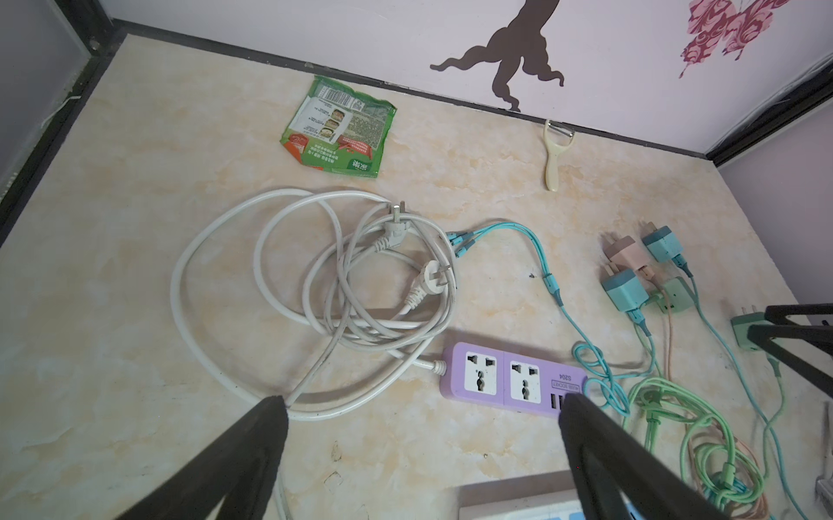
Scanning this photo from top to bottom, which of the purple power strip seen at [490, 376] or the white power strip seen at [556, 502] do you reach last?
The white power strip.
If the gripper visits the white power strip seen at [556, 502] and then comes home, is the homeward part of the trip rightward as seen from the wrist camera?
No.
Which way should the camera turn, left or right, for the white power strip seen at [556, 502] to still be visible after whatever is at the centre of the current view has left the frame?
Right.
